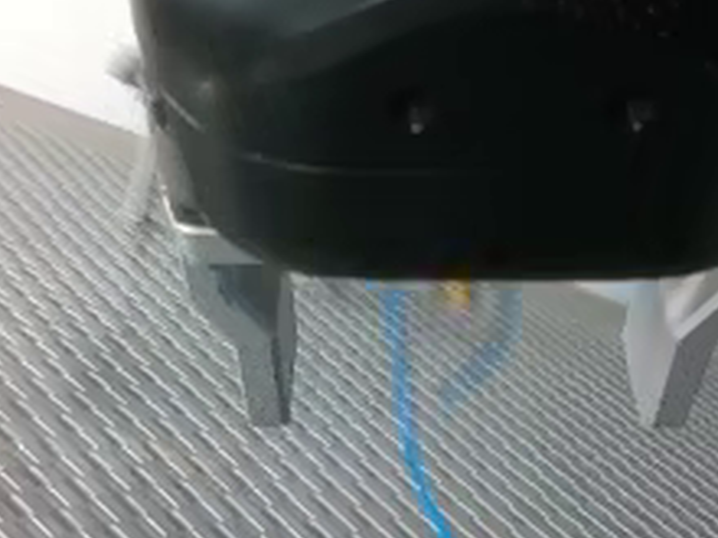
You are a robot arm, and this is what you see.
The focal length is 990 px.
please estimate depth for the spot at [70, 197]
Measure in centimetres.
66 centimetres

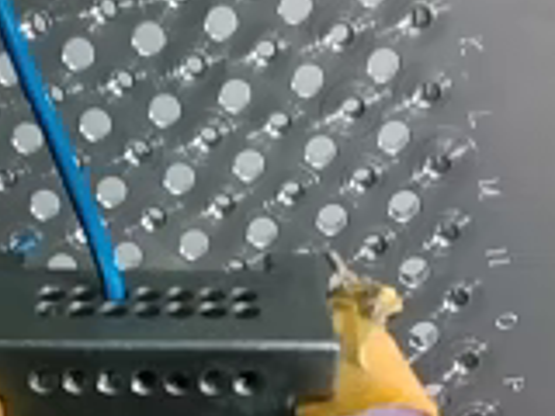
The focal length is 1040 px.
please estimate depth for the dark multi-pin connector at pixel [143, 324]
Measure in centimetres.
12 centimetres

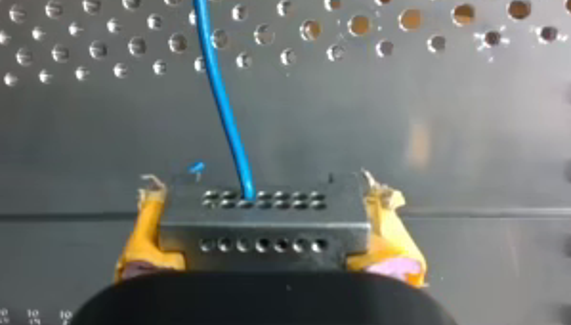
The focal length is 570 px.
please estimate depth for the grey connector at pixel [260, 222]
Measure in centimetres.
12 centimetres

